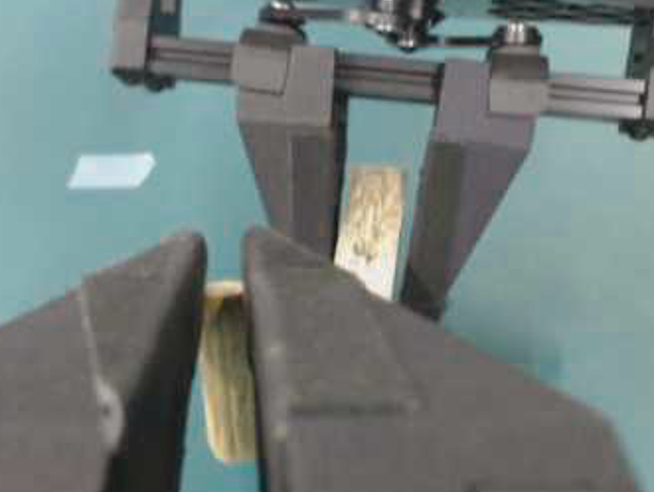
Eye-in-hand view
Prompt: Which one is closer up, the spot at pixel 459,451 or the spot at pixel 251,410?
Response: the spot at pixel 459,451

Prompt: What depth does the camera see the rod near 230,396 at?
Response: 158 millimetres

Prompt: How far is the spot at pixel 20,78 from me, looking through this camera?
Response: 478 millimetres

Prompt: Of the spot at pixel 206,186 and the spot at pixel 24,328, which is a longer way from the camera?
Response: the spot at pixel 206,186

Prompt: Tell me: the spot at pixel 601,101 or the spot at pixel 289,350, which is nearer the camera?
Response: the spot at pixel 289,350

